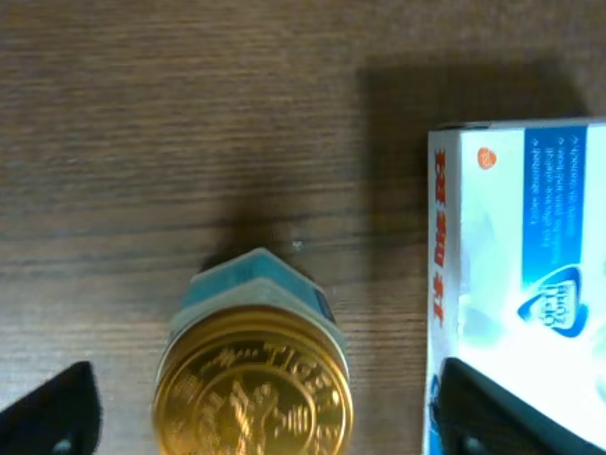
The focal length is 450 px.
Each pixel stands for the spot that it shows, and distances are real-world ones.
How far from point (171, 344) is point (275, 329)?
0.023 metres

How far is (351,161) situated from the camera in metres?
0.131

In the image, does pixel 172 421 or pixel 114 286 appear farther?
pixel 114 286

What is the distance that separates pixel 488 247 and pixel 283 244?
0.055m

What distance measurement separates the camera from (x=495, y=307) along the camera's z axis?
0.370 ft

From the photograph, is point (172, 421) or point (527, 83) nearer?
point (172, 421)

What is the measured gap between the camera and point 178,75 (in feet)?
0.401

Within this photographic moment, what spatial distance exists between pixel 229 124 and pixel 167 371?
0.070 metres

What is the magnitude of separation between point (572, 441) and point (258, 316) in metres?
0.052

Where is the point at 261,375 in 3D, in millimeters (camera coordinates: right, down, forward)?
(-8, 28, 84)

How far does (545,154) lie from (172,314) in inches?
4.28

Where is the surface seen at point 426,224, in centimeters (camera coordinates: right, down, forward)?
(3.6, -0.1, 13.7)

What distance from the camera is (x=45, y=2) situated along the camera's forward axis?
11.5cm

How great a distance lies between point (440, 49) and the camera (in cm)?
12.7

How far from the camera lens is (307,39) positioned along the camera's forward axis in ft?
0.405

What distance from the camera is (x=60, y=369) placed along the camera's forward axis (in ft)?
0.445

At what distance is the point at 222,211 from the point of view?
0.131 m

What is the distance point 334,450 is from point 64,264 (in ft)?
0.306

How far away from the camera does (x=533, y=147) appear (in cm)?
10.7

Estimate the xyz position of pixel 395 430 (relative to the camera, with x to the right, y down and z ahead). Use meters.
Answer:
(0.030, 0.067, 0.150)
